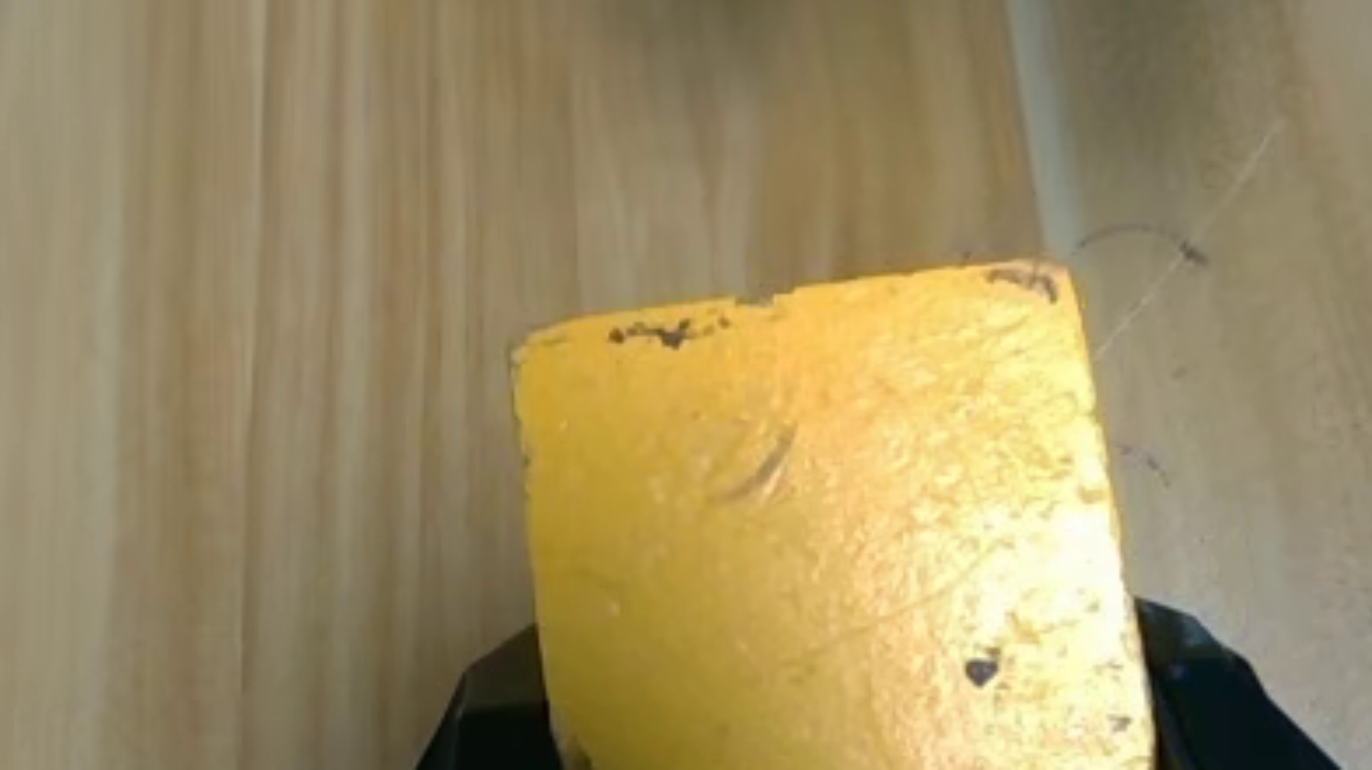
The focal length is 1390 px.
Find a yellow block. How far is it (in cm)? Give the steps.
Location: (831, 596)
Endpoints: (535, 603), (1114, 526)
Size in the image = √((1114 − 535)² + (603 − 526)²) = 584 px
True size ≈ 4.4 cm
Distance = focal length × true size / size in the image = 1390 × 4.4 / 584 = 10.5 cm
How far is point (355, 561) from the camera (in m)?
0.232
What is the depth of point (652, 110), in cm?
25.5
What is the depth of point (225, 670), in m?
0.228
